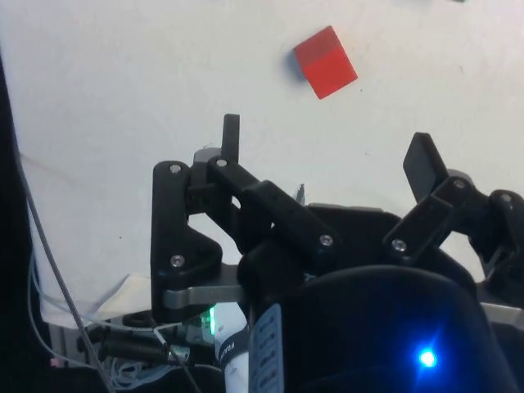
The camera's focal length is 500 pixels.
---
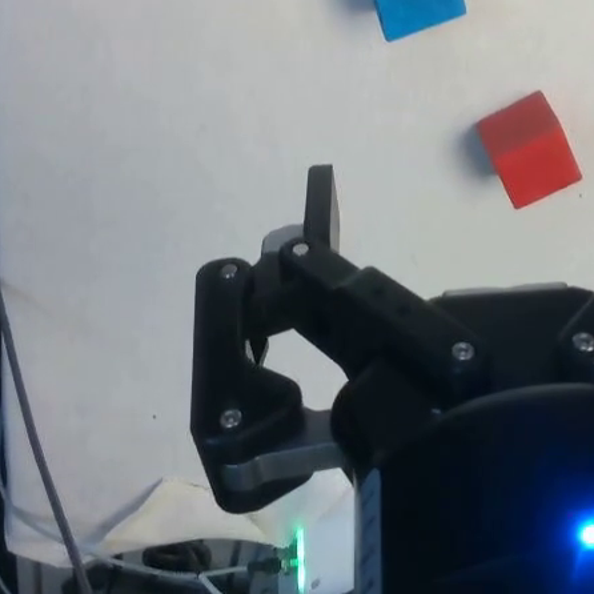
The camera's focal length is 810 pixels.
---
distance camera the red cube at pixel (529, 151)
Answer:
529 mm
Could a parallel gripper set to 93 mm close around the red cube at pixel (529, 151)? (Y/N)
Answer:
Y
